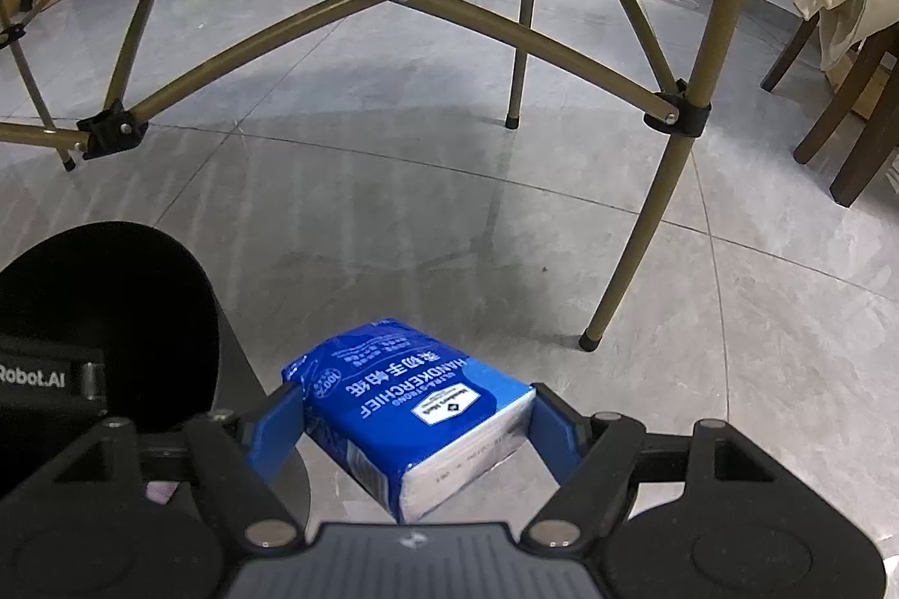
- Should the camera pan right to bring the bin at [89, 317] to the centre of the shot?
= no
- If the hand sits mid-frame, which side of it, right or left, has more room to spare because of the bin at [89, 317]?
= right
